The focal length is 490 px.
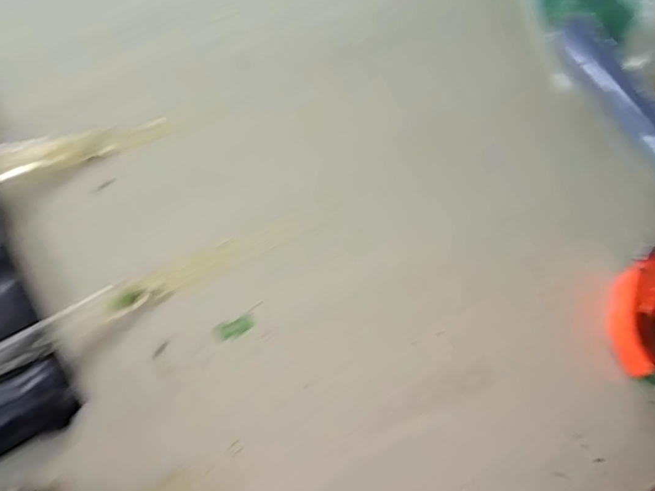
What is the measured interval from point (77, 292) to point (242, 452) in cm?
28.2

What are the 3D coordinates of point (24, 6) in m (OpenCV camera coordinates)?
(-0.488, -0.393, 0.921)

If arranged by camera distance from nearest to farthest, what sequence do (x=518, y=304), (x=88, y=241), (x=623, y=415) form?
(x=623, y=415)
(x=518, y=304)
(x=88, y=241)

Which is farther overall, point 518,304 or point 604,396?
point 518,304

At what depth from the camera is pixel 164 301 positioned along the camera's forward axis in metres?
0.635

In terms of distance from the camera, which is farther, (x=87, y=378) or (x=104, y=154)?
(x=104, y=154)

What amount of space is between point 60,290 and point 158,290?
108 mm

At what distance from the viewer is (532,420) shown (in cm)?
52.0

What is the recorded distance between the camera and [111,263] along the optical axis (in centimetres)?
65.8

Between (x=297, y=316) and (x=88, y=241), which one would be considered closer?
(x=297, y=316)

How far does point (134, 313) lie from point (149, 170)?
0.652ft

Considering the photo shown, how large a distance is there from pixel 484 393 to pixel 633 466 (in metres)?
0.174

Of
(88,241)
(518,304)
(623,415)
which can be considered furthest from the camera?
(88,241)

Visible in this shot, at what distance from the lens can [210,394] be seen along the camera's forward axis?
1.859ft

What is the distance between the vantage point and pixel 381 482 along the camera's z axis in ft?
1.681

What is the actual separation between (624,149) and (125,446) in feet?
2.339

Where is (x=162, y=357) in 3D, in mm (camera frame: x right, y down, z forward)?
(-183, 130, 598)

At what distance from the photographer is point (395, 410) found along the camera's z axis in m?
0.540

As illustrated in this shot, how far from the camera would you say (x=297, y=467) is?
0.528m

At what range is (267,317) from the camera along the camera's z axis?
0.608 meters

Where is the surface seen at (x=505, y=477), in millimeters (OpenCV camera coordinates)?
(192, 250, 492)

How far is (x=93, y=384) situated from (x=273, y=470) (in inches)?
9.01

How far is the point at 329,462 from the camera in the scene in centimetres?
52.5
